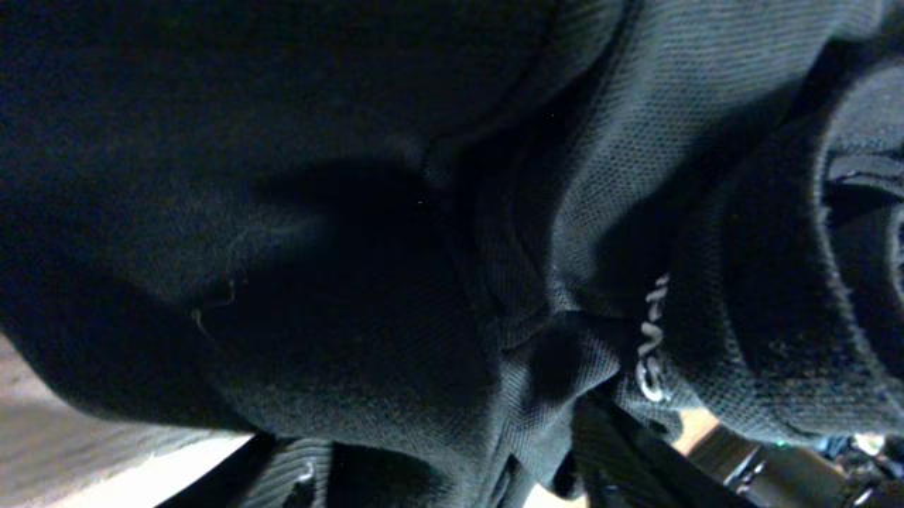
The gripper tips — how far from the garment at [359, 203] in centimetres? 5.1
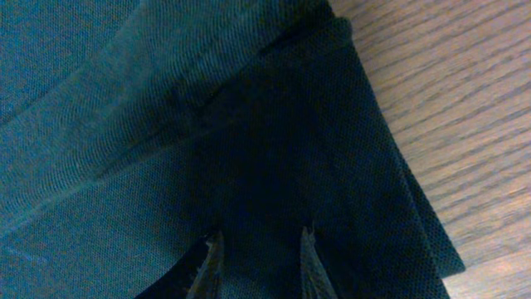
The gripper tips — how far from the garment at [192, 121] in centimetres? 5.1
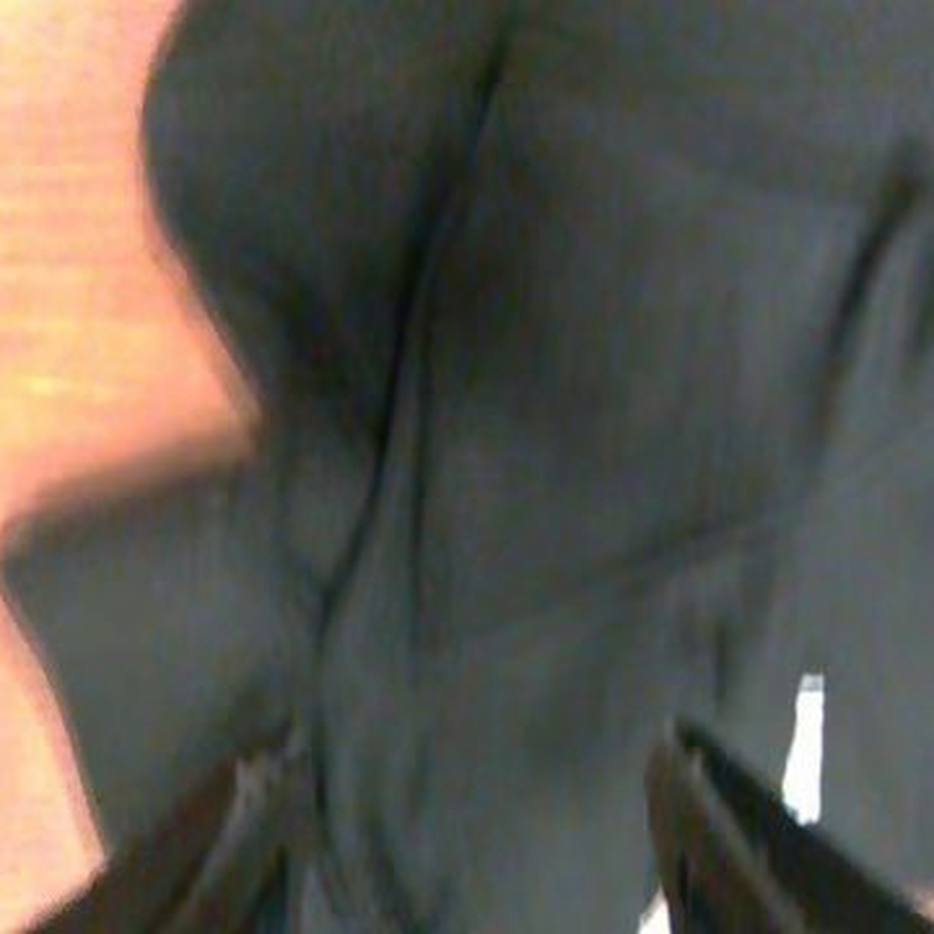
The gripper tips — how far from the garment at [756, 307] in centimetres? 17.9
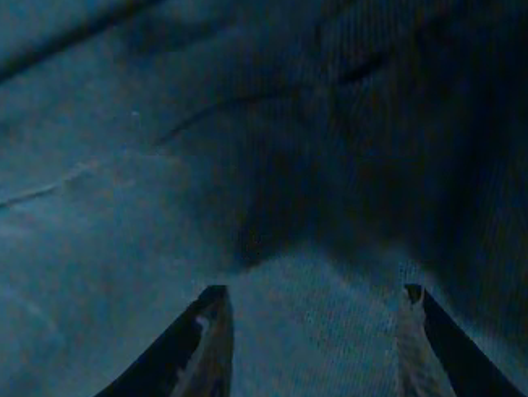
The gripper tips — how far from the garment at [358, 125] in centimetres? 4.0
